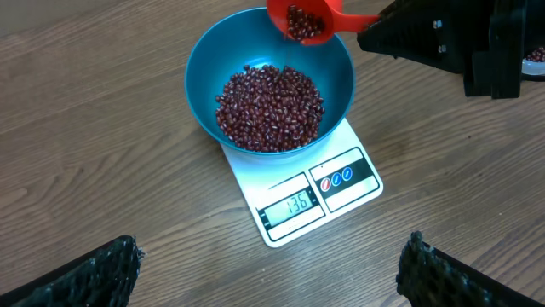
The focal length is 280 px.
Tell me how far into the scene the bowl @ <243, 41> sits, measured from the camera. From where the picture was taken, the bowl @ <243, 41> is about 32.3 centimeters away.
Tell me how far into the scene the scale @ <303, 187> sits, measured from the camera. From where the picture was taken, the scale @ <303, 187> is about 32.0 centimeters away.
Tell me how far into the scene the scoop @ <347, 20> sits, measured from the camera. From where the picture was taken, the scoop @ <347, 20> is about 21.8 centimeters away.
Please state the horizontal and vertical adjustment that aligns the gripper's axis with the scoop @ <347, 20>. To center the scoop @ <347, 20> on the tool axis, the gripper moves 5.8 centimeters to the right and 7.1 centimeters up.
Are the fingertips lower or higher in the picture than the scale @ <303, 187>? The fingertips are lower in the picture.
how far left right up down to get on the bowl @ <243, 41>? The sideways and vertical offset from the gripper's axis to the bowl @ <243, 41> is 3.6 centimeters to the left and 4.8 centimeters up.
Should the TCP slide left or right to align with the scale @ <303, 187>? Aligning the TCP with the scale @ <303, 187> requires a shift to the right.
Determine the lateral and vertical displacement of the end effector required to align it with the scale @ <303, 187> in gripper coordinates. The alignment correction needed for the scale @ <303, 187> in gripper coordinates is 3.4 centimeters to the right and 10.3 centimeters down.
